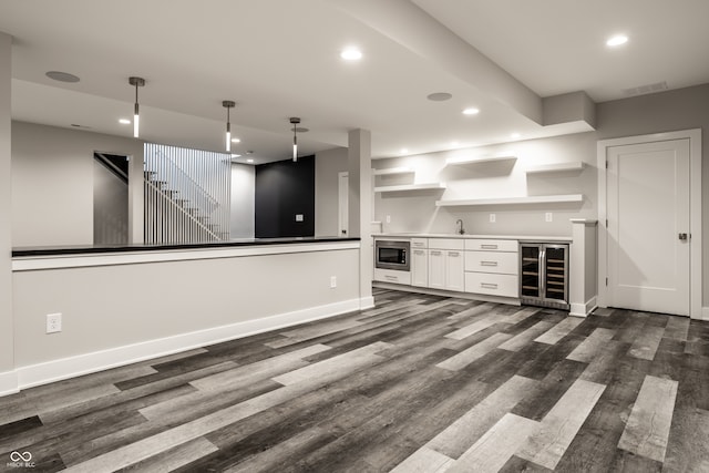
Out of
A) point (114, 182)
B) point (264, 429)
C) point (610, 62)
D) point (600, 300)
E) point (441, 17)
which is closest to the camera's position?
point (264, 429)

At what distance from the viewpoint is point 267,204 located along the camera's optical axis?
922 cm

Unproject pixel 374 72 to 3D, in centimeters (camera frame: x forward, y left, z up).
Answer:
(318, -16, 128)

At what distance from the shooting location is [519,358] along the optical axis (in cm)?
315

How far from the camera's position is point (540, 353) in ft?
10.7

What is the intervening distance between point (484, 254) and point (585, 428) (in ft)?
11.3

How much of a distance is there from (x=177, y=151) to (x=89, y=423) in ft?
20.5

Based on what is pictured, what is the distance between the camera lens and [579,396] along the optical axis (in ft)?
8.08

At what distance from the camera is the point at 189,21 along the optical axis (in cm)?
239

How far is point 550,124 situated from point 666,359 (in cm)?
278

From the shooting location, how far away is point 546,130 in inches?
197

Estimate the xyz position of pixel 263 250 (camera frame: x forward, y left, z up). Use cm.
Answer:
(398, 89, -14)

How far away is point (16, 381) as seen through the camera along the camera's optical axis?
2.51 metres

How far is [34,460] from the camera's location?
1.77 m

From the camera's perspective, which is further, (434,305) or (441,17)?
(434,305)

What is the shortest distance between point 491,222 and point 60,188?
6.33 m

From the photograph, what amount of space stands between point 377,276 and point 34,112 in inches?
202

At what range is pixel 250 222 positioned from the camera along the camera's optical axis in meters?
9.59

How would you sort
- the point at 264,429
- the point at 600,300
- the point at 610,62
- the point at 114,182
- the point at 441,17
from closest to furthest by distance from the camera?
1. the point at 264,429
2. the point at 441,17
3. the point at 610,62
4. the point at 600,300
5. the point at 114,182

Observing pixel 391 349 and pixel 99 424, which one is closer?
pixel 99 424

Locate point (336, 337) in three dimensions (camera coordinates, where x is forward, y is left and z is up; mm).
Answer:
(3760, 168, -929)

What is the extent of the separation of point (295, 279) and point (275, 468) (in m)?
2.65

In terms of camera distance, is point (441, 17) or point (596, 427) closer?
point (596, 427)
